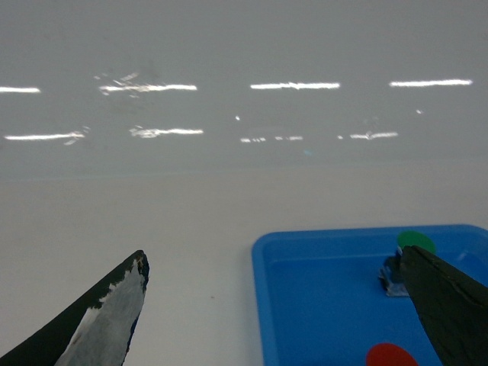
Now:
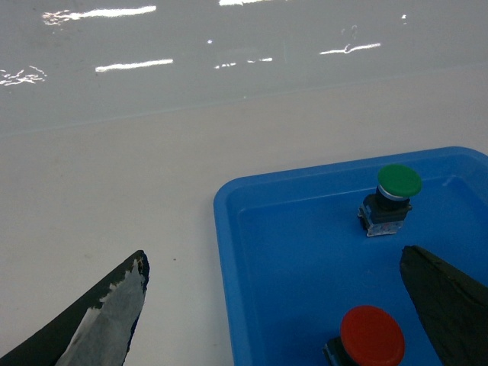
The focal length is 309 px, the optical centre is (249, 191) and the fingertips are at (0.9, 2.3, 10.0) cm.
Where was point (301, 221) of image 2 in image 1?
[327, 276]
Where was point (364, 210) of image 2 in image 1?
[384, 270]
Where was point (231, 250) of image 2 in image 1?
[267, 291]
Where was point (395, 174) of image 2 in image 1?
[412, 238]
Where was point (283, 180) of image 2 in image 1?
[312, 238]
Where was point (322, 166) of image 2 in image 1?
[347, 230]
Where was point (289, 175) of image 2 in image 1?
[317, 234]
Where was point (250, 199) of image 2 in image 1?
[282, 252]
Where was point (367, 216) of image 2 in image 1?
[387, 277]
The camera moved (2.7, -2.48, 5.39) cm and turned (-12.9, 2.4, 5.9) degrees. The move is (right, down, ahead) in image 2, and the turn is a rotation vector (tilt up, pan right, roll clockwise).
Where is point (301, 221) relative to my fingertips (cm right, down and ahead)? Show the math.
In image 1: (327, 276)
Lens distortion: small
Without the rotation = (327, 276) rotated by (12.9, -2.4, -5.9) degrees = (316, 197)
Disparity in y = 197 - 221 = -24 px
Pixels from centre = 197 - 191 = 6 px
Depth = (focal length × move down - pixels from centre × move ahead) / disparity = (309 × (-2.48) - 6 × 5.39) / (-24) = (-766.32 - 32.34) / (-24) = -798.66 / (-24) = 33.3 cm
Right of the camera = (x - centre x) × depth / focal length = (301 - 249) × 33.3 / 309 = 5.6 cm
Down from the camera = (y - centre y) × depth / focal length = (221 - 191) × 33.3 / 309 = 3.2 cm
Offset = (right, down, depth) - fingertips = (5.6, 3.2, 33.3) - (0.9, 2.3, 10.0) = (4.7, 0.9, 23.3) cm
Between the fingers? no
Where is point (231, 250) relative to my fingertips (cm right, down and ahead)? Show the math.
In image 1: (267, 291)
Lens distortion: small
Without the rotation = (267, 291) rotated by (12.9, -2.4, -5.9) degrees = (260, 217)
Disparity in y = 217 - 250 = -33 px
Pixels from centre = 217 - 191 = 26 px
Depth = (focal length × move down - pixels from centre × move ahead) / disparity = (309 × (-2.48) - 26 × 5.39) / (-33) = (-766.32 - 140.14) / (-33) = -906.46 / (-33) = 27.5 cm
Right of the camera = (x - centre x) × depth / focal length = (231 - 249) × 27.5 / 309 = -1.6 cm
Down from the camera = (y - centre y) × depth / focal length = (250 - 191) × 27.5 / 309 = 5.3 cm
Offset = (right, down, depth) - fingertips = (-1.6, 5.3, 27.5) - (0.9, 2.3, 10.0) = (-2.5, 3.0, 17.5) cm
Between the fingers? no
